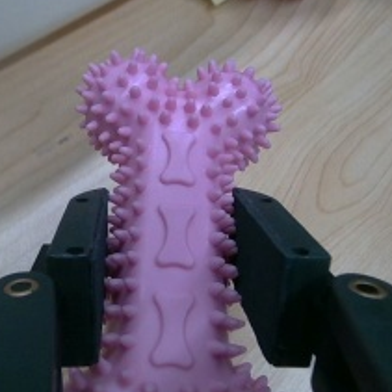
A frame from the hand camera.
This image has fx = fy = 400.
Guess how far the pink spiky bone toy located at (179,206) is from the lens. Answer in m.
0.083

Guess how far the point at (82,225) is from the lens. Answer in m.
0.078

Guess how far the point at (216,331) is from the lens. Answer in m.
0.074

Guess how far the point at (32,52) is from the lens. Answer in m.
0.205

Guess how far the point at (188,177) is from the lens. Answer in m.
0.086

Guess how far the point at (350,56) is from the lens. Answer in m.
0.263

